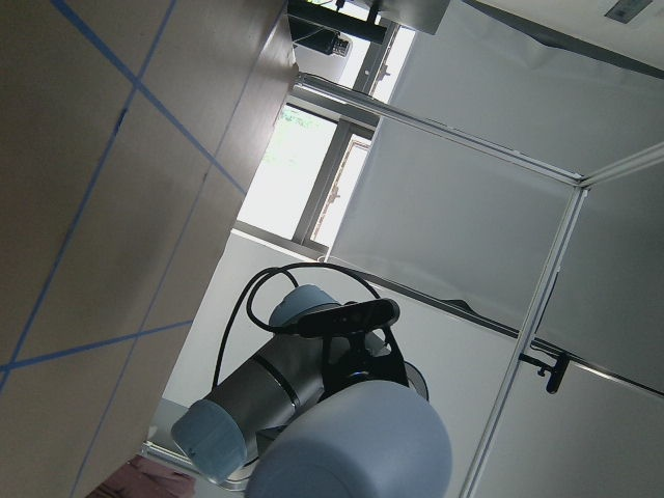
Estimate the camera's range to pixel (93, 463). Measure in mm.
1012 millimetres
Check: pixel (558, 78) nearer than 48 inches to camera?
no
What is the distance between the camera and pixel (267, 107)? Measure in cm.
124.7 centimetres
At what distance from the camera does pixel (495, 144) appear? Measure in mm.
1413 millimetres
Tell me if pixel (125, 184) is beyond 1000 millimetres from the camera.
no
